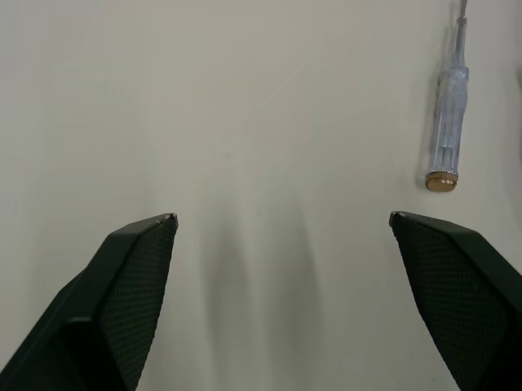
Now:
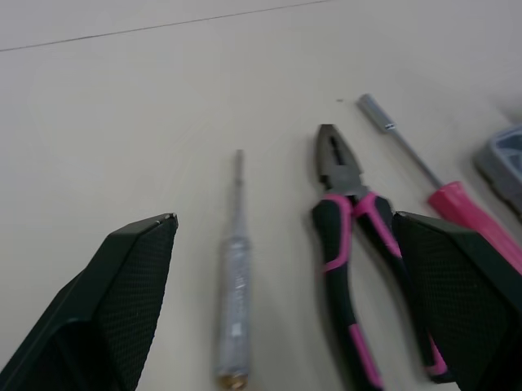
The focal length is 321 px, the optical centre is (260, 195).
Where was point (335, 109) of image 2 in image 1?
out of view
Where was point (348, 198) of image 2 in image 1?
out of view
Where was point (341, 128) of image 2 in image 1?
out of view
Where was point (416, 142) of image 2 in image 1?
out of view
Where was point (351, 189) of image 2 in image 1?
out of view
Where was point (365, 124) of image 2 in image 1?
out of view
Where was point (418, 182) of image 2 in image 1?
out of view
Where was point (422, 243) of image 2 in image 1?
on the gripper
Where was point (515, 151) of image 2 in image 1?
out of view
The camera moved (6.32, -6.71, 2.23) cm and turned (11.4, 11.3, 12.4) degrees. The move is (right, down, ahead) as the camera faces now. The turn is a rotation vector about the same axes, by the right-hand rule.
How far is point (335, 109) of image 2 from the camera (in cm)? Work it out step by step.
In image 1: out of view, so can't triangulate
Depth by eye ~ 24.5 cm
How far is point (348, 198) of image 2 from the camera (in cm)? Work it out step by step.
In image 1: out of view, so can't triangulate
Depth by eye ~ 18.4 cm
